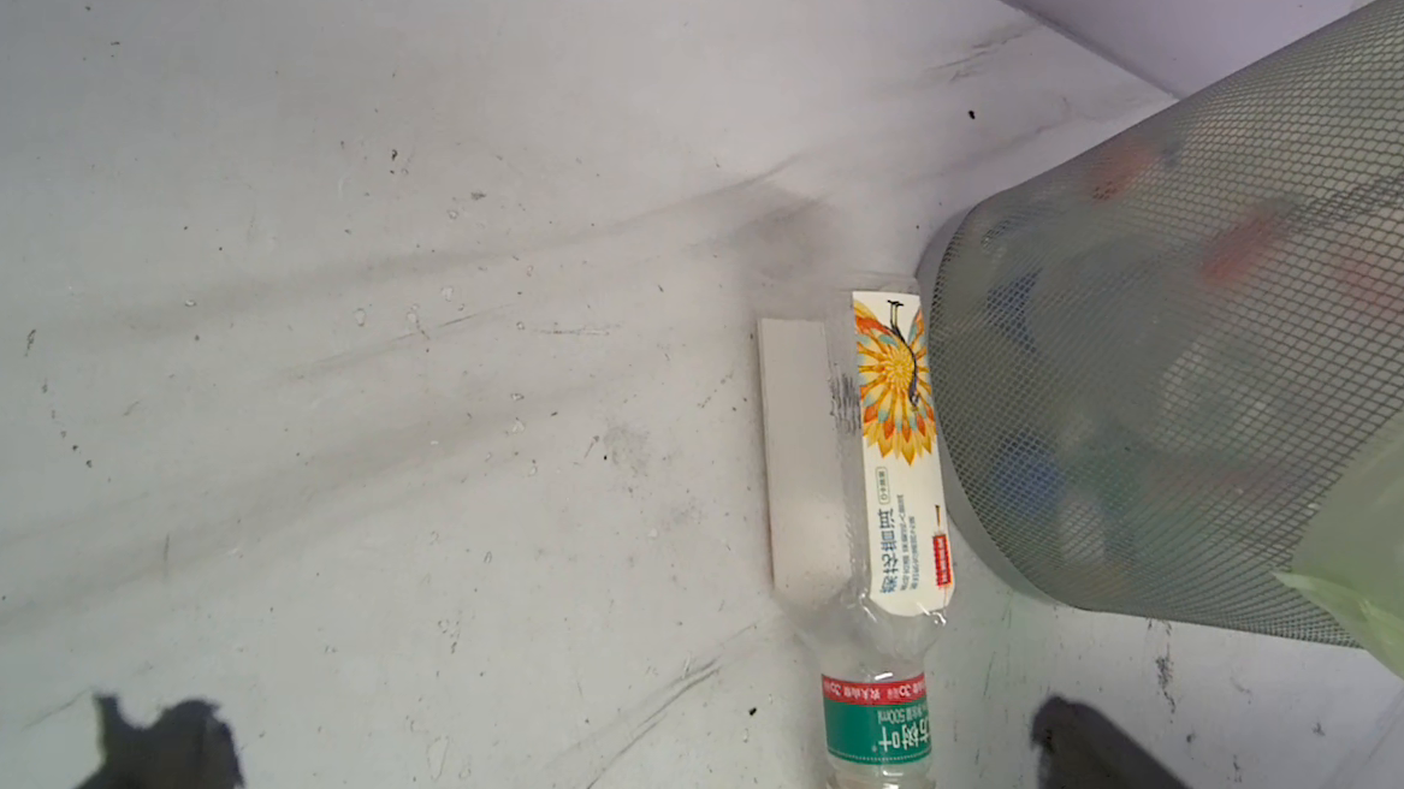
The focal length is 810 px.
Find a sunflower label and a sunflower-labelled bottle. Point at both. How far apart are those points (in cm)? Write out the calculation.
Sunflower label: at (906, 523), depth ≈ 30.7 cm
Sunflower-labelled bottle: at (874, 724), depth ≈ 30.3 cm
Difference across the image ≈ 7.0 cm
Depth difference = 30.7 - 30.3 = 0.4 cm
Straight-line distance = sqrt(difference across the image^2 + depth difference^2) = sqrt(7.0^2 + 0.4^2) = 7.0 cm
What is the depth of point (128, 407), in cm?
25.4
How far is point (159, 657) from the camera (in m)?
0.243
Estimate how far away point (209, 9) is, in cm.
29.5
